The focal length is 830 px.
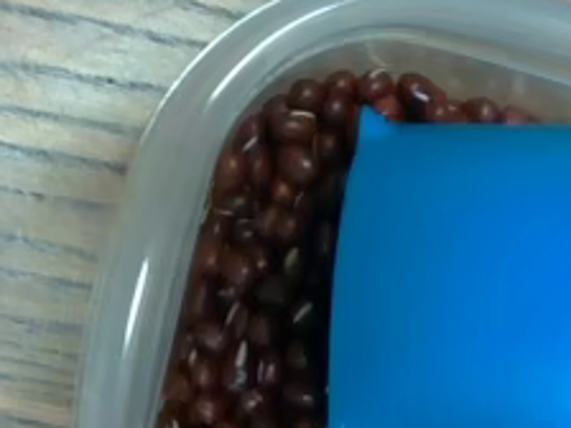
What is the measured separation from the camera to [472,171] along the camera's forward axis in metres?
0.116

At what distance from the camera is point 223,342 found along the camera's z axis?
0.471 feet

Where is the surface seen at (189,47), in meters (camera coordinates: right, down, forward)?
(-0.021, -0.037, 0.186)

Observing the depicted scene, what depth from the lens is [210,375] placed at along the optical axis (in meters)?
0.143

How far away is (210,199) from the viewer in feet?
0.487

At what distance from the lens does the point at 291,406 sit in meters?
0.141

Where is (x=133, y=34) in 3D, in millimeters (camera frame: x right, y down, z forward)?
(-33, -39, 184)

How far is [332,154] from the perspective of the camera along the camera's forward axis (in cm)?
14.7

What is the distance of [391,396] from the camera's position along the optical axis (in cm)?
10.3

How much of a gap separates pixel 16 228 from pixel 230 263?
63 millimetres

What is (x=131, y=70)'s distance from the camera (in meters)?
0.184

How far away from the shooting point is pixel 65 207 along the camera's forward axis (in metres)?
0.184

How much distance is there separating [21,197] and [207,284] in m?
0.059

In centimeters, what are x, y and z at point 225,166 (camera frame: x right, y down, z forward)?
(-1.0, -0.8, 14.8)
